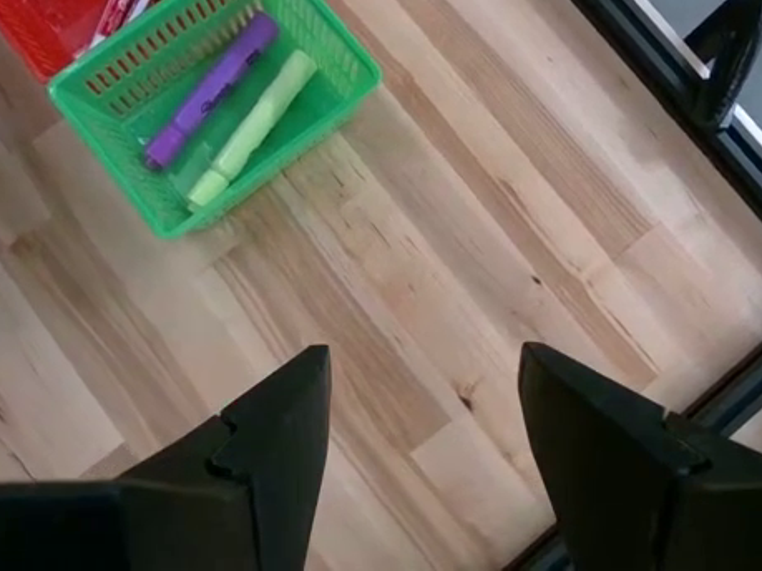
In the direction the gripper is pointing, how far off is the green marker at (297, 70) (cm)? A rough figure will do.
~26 cm
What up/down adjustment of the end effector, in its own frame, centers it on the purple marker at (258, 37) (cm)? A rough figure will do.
8 cm up
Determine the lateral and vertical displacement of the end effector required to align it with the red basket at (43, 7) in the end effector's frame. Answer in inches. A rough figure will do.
9 in left / 4 in up
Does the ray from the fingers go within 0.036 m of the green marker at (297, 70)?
no
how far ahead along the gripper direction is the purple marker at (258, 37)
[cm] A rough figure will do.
~27 cm
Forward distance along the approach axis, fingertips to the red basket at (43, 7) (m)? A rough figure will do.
~0.29 m
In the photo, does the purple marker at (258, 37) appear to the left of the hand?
yes
